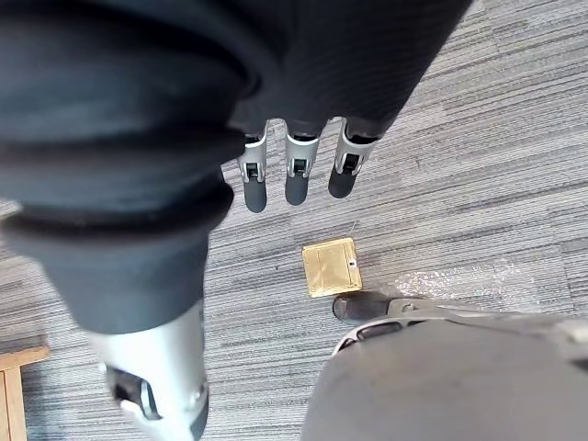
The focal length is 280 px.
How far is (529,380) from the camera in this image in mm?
119

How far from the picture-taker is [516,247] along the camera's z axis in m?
0.518

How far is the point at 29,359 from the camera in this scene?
2.304 ft

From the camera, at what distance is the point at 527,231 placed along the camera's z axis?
516mm

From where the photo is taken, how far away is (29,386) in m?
0.761

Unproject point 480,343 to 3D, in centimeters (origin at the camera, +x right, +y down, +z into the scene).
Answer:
(10.7, 6.0, 15.2)

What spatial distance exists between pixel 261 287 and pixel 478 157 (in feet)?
1.719

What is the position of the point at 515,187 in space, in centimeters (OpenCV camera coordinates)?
(44.0, -8.7, 52.8)

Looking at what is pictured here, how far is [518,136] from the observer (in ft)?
1.753

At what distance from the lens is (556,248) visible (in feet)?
1.646

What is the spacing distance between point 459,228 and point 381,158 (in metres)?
0.209

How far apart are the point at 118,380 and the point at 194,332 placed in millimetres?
18

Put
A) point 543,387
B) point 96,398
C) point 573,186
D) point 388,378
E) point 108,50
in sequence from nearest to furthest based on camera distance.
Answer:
1. point 108,50
2. point 543,387
3. point 388,378
4. point 573,186
5. point 96,398

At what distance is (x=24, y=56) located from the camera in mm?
30

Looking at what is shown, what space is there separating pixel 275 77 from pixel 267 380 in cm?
66.4

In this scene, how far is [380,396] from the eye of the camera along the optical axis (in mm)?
138

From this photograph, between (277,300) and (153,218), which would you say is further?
(277,300)

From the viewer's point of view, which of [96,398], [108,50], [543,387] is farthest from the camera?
[96,398]

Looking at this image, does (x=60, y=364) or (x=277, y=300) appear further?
(x=60, y=364)

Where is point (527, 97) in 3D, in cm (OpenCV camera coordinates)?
(47.6, -26.6, 53.7)

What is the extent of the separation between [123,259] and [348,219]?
0.577m

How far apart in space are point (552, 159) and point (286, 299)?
0.588 meters

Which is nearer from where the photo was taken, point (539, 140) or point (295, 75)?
point (295, 75)
